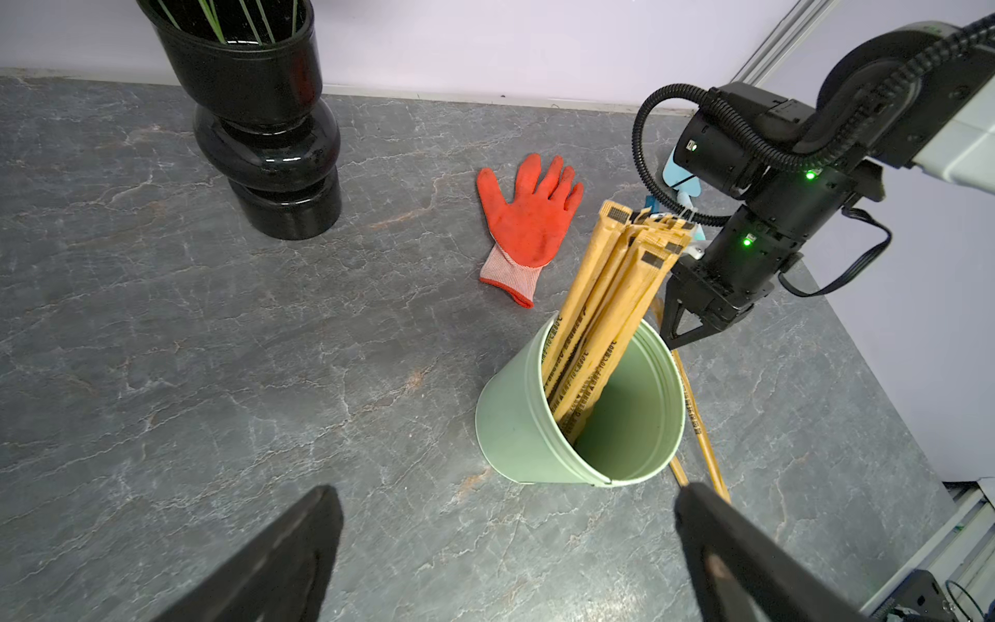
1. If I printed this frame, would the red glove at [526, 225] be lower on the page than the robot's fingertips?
No
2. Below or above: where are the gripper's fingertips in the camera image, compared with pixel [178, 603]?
Above
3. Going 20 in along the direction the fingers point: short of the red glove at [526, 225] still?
No
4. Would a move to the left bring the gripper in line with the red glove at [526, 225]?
No
